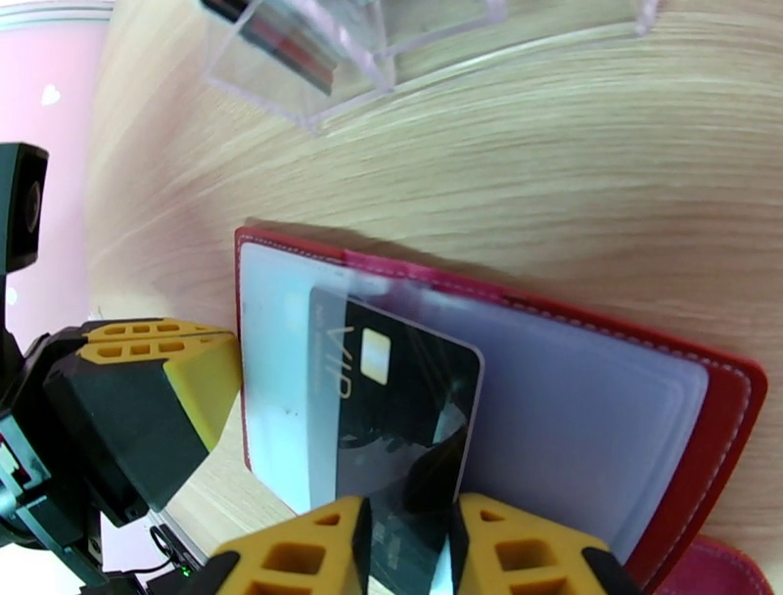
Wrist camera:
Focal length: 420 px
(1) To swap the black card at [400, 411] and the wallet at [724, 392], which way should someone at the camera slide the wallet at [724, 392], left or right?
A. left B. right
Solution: A
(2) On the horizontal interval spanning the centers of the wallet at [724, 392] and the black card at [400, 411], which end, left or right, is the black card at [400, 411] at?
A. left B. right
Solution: A
